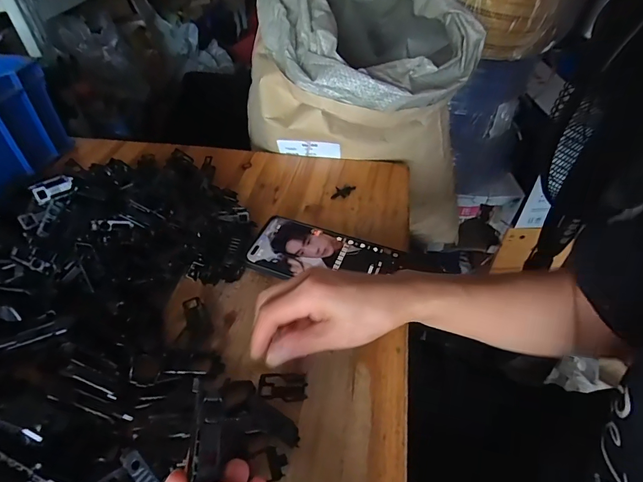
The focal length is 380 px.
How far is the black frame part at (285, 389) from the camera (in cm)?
31.5
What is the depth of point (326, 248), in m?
0.40
